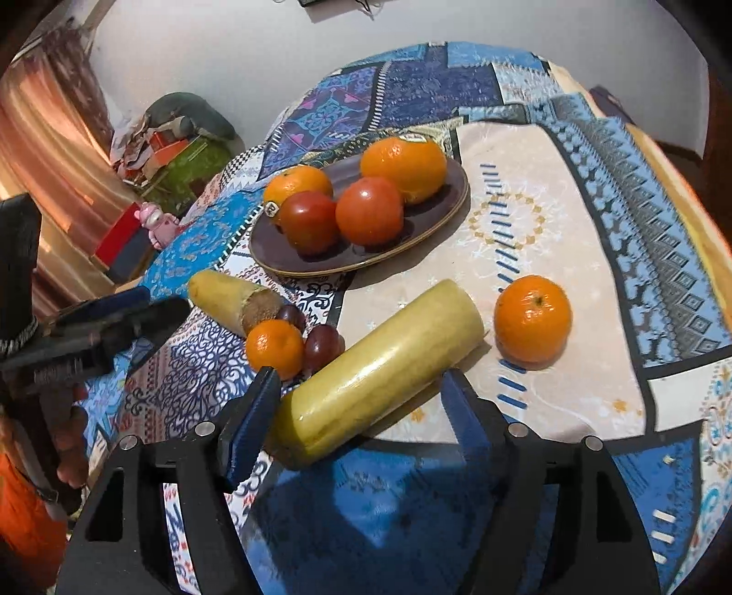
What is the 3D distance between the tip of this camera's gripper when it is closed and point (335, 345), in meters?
0.030

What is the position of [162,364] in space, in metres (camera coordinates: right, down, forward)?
(-0.168, 0.052, 0.198)

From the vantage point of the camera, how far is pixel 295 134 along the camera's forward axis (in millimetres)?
454

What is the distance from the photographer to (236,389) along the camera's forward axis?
15.6cm

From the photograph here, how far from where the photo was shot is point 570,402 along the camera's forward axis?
3.48 inches

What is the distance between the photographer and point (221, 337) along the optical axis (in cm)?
19.5

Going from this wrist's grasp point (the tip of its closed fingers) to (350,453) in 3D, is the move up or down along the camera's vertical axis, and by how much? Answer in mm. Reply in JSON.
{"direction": "down", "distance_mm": 30}

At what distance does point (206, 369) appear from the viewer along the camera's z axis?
0.576ft

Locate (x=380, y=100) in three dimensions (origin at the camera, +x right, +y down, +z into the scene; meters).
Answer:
(0.039, -0.348, 0.394)

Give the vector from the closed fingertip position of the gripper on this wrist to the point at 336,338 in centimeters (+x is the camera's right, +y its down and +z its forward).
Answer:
(-1.3, -1.8, 2.6)

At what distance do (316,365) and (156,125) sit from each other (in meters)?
1.862

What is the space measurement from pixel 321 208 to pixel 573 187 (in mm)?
179

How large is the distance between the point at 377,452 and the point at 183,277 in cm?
29.1

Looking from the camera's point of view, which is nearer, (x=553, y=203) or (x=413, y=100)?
(x=553, y=203)

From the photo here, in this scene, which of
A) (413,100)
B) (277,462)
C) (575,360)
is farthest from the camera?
(413,100)

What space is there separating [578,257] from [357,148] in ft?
0.993

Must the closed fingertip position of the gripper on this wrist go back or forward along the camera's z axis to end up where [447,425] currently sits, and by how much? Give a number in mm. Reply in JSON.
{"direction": "back", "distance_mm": 21}

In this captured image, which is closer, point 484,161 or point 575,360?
point 575,360

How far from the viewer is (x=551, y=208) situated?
14.7cm

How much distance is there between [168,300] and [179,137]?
5.384ft

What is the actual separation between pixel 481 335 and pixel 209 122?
173.1 centimetres

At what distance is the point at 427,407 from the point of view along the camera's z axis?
11.7cm

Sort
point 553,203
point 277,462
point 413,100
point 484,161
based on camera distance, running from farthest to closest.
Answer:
point 413,100 → point 484,161 → point 553,203 → point 277,462

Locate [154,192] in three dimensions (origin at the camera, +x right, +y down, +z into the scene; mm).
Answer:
(-1154, -635, 1213)

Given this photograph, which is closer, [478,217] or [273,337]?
[273,337]

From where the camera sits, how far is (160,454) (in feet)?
0.194

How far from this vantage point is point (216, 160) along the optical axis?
4.446ft
